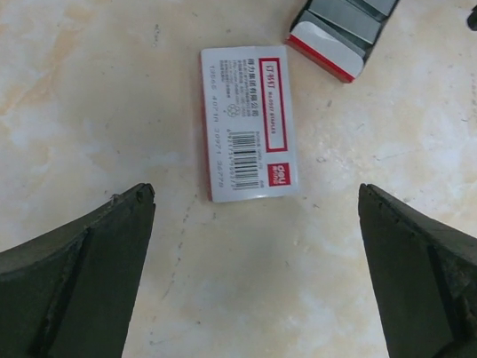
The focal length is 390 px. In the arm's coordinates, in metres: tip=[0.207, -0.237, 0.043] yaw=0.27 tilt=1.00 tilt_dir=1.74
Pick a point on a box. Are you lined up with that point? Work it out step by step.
Box: at (250, 133)
Where the gripper would land if it went straight down: (248, 194)
Offset right in the image ≈ 0.001 m
Offset up in the image ≈ 0.026 m
Image right, in the arm's axes = (cos(yaw), sin(yaw)) = (cos(0.27), sin(0.27)) = (0.964, 0.267)
Image up, in the arm's axes = (-sin(yaw), cos(yaw)) = (-0.267, 0.964)
Move = offset right × image right + offset up × image up = 0.001 × (0.964, 0.267) + 0.026 × (-0.267, 0.964) = (-0.006, 0.025) m
Goal = tip + move = (0.207, -0.237) + (-0.006, 0.025) = (0.201, -0.212) m
Distance to move = √((-0.006)² + 0.025²) = 0.026 m
Lined up (within 0.02 m)? 0.026 ≥ 0.02, so no
